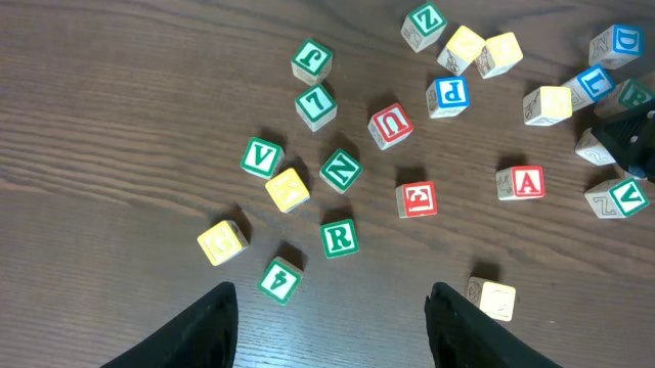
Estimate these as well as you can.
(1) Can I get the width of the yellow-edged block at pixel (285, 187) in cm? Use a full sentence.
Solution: Side to side, the width of the yellow-edged block at pixel (285, 187) is about 2.9 centimetres.
